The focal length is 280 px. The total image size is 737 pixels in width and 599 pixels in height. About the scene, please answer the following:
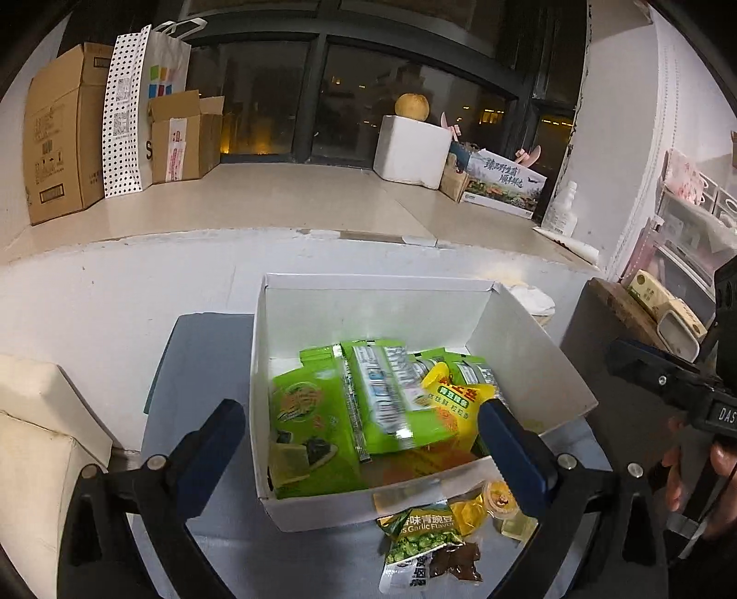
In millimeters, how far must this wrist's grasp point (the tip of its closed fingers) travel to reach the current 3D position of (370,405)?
122

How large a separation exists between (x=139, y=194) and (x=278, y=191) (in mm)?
313

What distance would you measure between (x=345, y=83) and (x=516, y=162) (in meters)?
0.56

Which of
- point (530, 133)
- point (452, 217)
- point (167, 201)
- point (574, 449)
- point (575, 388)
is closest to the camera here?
point (575, 388)

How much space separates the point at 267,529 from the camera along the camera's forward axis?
0.18 meters

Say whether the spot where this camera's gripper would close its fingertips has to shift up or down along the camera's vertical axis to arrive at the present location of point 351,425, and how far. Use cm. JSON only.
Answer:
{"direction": "down", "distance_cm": 5.9}

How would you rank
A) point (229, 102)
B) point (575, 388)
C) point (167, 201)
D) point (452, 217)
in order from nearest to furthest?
point (575, 388), point (167, 201), point (452, 217), point (229, 102)

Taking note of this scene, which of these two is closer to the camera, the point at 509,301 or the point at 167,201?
the point at 509,301

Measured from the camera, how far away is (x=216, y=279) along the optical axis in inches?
13.32

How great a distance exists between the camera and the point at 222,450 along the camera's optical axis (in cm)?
8.0

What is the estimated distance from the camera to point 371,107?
0.68 meters

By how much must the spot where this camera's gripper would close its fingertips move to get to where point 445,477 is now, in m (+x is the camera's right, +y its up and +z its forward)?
(0.048, -0.057, 0.010)

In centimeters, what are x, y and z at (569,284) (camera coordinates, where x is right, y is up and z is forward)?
(46.9, 7.9, 51.5)

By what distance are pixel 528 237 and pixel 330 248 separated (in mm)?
472

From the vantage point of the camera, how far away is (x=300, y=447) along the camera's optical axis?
221 millimetres

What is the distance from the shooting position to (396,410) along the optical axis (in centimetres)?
24.7

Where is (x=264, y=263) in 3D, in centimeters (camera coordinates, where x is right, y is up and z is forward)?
(-12.6, 7.0, 34.3)

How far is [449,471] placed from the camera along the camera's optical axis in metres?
0.14

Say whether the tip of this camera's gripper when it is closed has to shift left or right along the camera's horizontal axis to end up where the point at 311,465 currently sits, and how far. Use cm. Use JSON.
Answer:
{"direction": "left", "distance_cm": 4.2}

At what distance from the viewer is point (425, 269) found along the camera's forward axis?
1.334 ft

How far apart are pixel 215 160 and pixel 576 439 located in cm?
96.9

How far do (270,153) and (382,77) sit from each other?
414mm

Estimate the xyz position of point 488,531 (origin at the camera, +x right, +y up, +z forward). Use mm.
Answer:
(121, -206, 197)

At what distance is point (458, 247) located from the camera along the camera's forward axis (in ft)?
1.30

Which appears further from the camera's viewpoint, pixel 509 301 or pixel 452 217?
pixel 452 217

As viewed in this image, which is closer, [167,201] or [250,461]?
[250,461]

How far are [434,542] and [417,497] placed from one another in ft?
0.17
